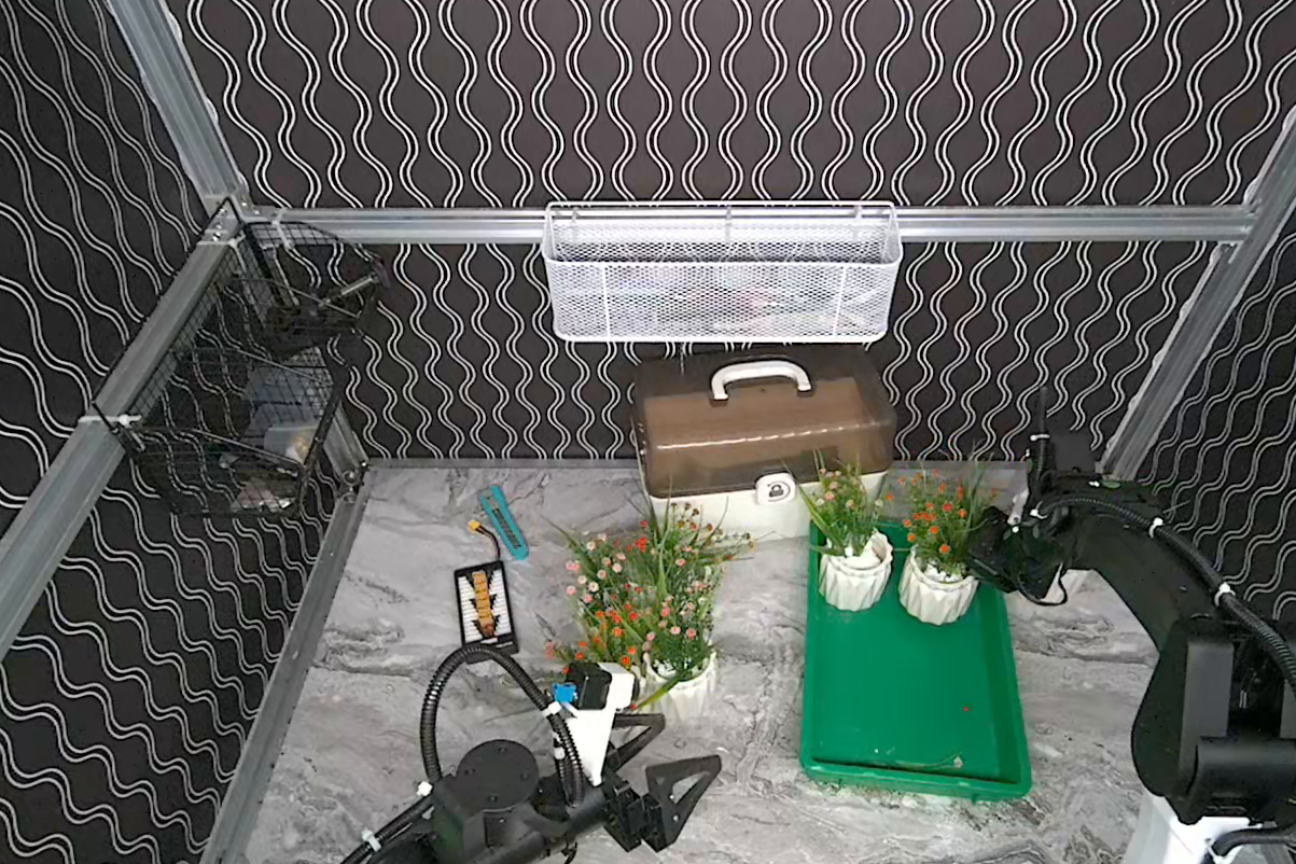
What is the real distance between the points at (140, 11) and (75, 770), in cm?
70.7
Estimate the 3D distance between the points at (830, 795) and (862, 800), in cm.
3.6
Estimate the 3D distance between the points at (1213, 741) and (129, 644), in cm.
92.9
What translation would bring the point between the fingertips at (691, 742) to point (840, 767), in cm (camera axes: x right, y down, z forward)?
16.1, 6.3, 14.9
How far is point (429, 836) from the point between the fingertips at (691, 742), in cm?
22.9
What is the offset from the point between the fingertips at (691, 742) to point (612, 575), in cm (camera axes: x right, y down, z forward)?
-9.0, -14.2, 19.6
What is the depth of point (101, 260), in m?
0.746
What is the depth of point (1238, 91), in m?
0.855
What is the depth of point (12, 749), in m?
0.642
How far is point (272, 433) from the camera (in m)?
0.850
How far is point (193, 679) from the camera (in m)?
0.874
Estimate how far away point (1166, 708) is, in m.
0.550
